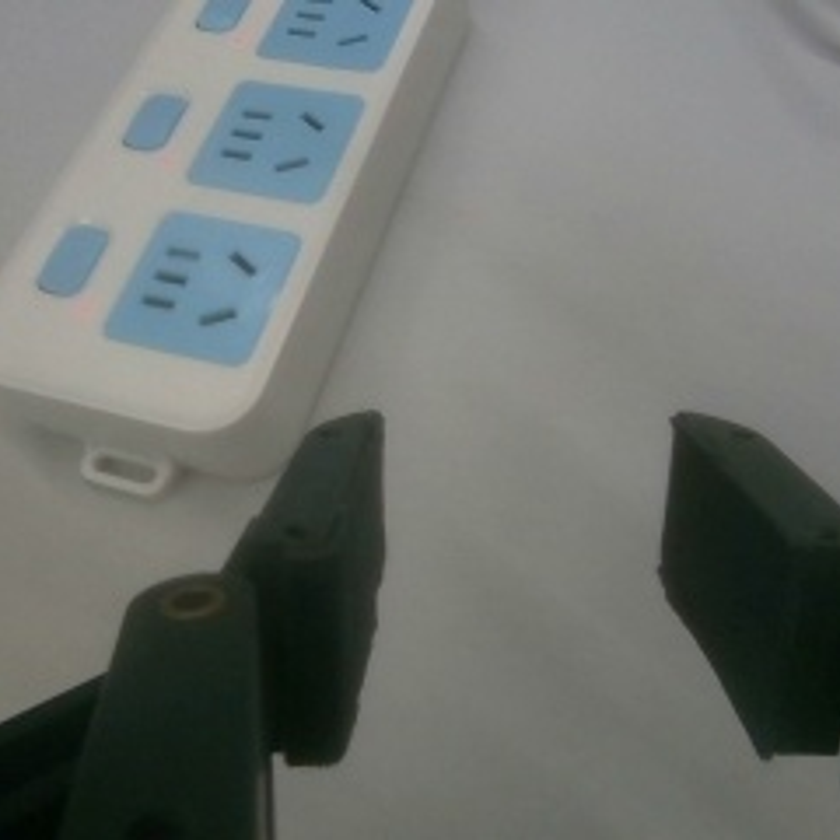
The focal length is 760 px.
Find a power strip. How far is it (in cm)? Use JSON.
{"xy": [155, 327], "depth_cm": 15.8}
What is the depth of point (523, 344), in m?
0.185
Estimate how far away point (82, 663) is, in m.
0.160
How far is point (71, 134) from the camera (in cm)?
22.5
